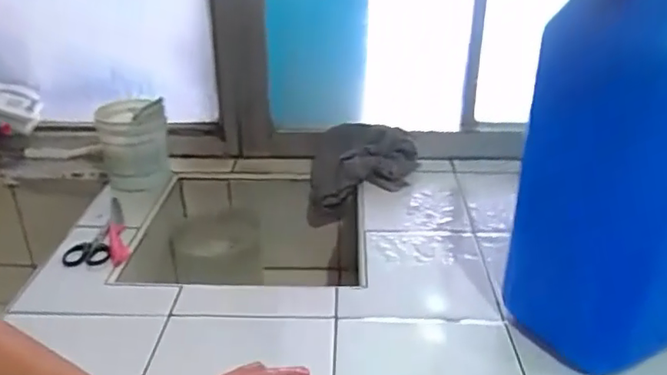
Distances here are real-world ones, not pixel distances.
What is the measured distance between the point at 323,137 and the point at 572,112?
55.7 centimetres

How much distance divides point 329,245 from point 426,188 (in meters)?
0.216

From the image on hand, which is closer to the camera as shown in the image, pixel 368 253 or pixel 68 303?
pixel 68 303

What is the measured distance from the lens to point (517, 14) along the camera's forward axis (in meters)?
1.226

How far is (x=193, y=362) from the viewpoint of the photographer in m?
0.732

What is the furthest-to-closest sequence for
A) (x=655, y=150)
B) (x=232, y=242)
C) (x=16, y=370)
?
(x=232, y=242), (x=655, y=150), (x=16, y=370)

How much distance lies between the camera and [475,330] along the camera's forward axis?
0.683 metres

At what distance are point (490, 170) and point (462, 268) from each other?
12.65 inches

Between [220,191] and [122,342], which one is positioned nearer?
[122,342]

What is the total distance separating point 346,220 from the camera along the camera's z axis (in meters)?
1.060

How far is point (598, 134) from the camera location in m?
0.563

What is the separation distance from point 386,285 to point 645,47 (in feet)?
1.418

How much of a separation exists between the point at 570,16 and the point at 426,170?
0.543 metres

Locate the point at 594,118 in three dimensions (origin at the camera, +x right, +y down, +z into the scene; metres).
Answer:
(0.246, -0.065, 0.554)

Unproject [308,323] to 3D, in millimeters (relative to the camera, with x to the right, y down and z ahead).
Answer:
(-30, 165, 712)

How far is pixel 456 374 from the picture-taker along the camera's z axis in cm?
63.8

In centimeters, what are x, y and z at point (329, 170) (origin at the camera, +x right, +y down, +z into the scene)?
(-0.8, -3.2, 107.6)

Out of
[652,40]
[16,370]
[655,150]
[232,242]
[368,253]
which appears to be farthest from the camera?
[232,242]

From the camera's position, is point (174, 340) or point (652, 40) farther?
point (174, 340)

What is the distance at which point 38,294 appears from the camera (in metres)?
0.736

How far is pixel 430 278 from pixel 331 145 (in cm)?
34.7

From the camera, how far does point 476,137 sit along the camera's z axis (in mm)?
1085

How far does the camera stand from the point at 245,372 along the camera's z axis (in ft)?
1.927
